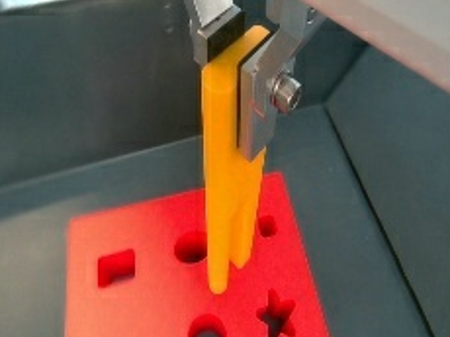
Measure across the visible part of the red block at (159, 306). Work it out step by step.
Real size: about 23.3 cm
Endpoints: (67, 306), (319, 306)
Size in pixels = 319 - 67 = 252 px
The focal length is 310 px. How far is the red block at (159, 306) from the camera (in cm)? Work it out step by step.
Depth = focal length * real size / size in pixels = 310 * 23.3 / 252 = 28.7 cm
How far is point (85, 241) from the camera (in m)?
0.303
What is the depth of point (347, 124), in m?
0.425
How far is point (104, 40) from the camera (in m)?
0.329
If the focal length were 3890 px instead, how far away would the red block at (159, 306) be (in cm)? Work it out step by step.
Depth = focal length * real size / size in pixels = 3890 * 23.3 / 252 = 359.7 cm
